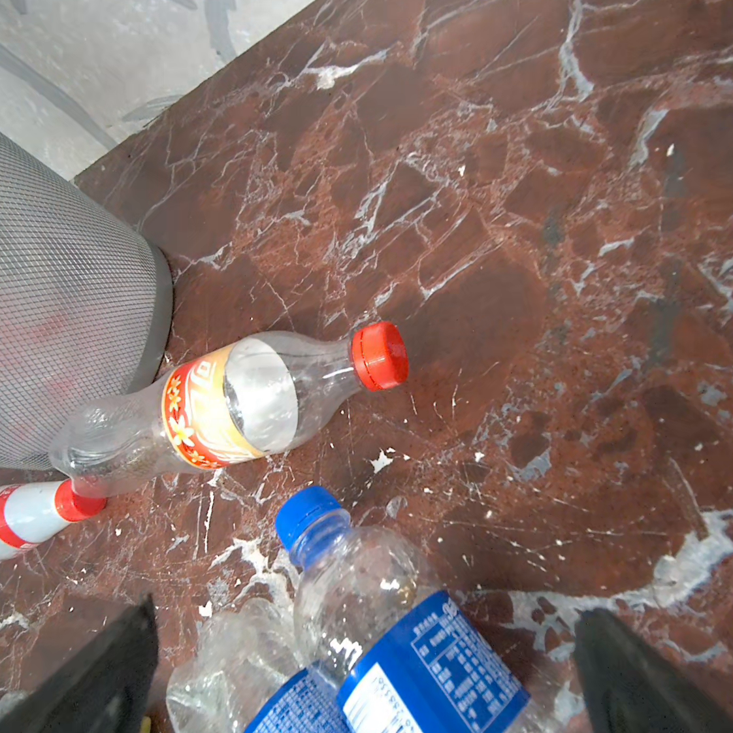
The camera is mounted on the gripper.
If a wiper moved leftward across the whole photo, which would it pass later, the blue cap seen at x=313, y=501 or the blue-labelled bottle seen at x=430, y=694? the blue cap
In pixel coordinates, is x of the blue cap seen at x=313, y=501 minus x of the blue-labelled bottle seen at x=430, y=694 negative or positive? negative
